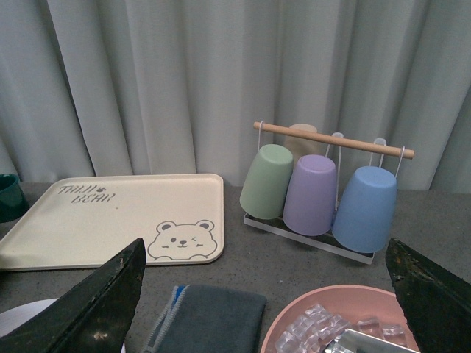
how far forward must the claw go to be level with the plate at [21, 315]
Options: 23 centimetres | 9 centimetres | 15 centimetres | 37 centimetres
15 centimetres
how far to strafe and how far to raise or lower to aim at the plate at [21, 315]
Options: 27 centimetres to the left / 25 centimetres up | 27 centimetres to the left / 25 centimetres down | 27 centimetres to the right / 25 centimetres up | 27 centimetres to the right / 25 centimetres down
27 centimetres to the left / 25 centimetres down
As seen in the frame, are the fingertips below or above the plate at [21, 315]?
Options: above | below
above
